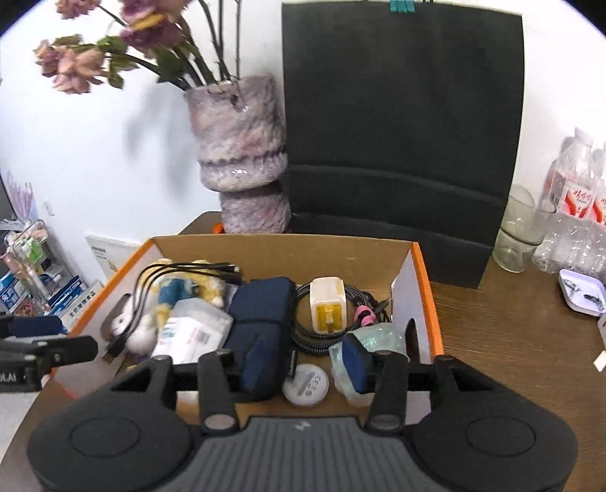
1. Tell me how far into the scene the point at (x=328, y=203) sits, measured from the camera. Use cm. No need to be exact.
33 cm.
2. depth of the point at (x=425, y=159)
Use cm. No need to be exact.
25 cm.
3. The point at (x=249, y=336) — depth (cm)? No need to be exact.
24 cm.
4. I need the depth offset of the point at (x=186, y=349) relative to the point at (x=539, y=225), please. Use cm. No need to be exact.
-8 cm.
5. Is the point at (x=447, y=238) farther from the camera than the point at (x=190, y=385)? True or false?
True.
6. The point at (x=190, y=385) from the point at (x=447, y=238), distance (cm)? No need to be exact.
30 cm.
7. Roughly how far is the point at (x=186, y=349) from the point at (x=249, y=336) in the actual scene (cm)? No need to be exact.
6 cm.
